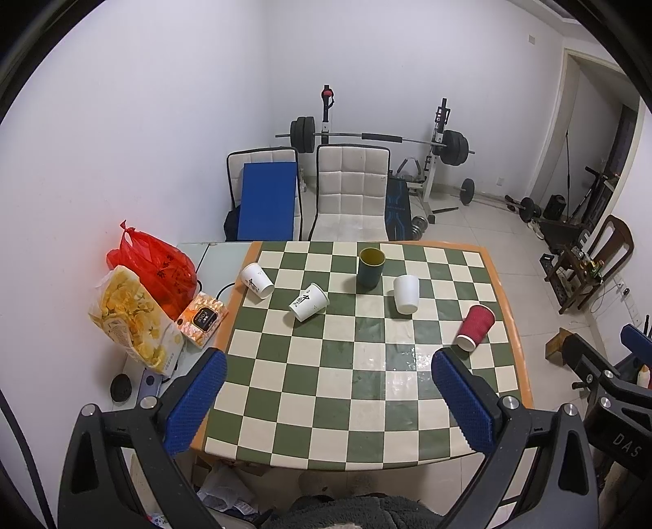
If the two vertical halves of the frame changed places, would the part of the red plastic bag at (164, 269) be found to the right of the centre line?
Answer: Yes
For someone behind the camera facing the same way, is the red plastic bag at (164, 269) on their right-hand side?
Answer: No
